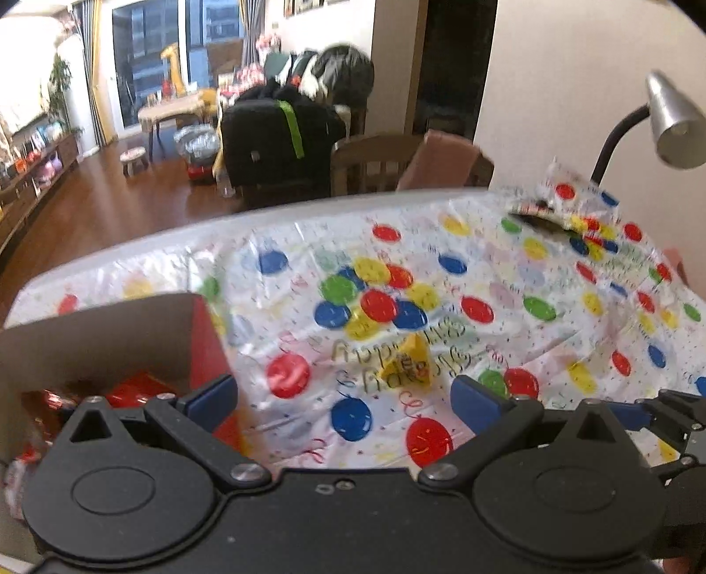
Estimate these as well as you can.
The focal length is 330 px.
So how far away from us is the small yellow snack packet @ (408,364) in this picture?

Estimated at 11.8 inches.

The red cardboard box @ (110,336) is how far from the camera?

9.1 inches.

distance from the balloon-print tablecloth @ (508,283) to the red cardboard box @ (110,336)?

It's about 18.9 inches.

